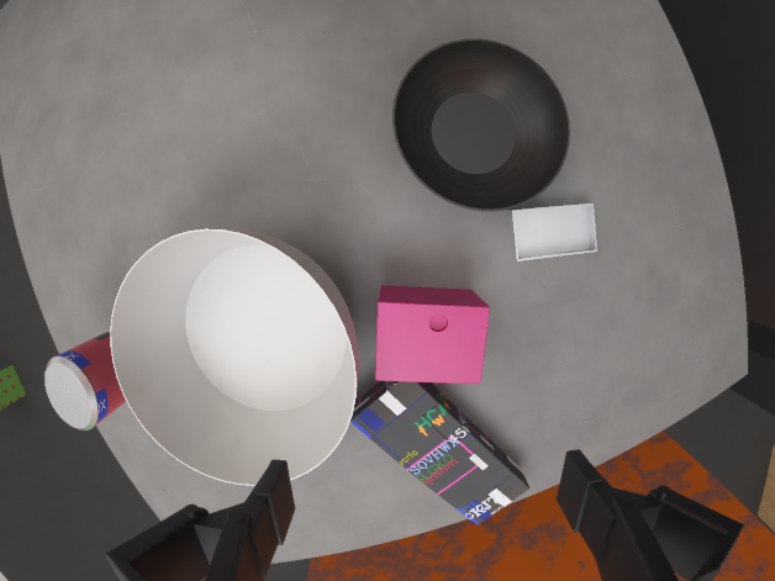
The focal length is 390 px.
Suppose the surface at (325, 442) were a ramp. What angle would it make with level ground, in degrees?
About 86 degrees

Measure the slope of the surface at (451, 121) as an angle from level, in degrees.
About 0 degrees

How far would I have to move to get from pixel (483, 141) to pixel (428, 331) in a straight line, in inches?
About 6.6 inches

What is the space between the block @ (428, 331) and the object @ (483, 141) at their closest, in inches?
About 2.6 inches

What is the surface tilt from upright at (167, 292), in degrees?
About 15 degrees

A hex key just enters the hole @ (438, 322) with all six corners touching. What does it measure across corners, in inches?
About 0.5 inches

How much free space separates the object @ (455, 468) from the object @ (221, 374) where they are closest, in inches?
About 0.7 inches

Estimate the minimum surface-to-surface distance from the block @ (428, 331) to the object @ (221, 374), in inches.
About 0.5 inches

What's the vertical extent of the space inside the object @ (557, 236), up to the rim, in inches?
About 0.4 inches

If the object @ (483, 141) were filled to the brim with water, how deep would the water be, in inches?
About 1.7 inches

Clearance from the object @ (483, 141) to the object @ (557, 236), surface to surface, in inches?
About 0.7 inches

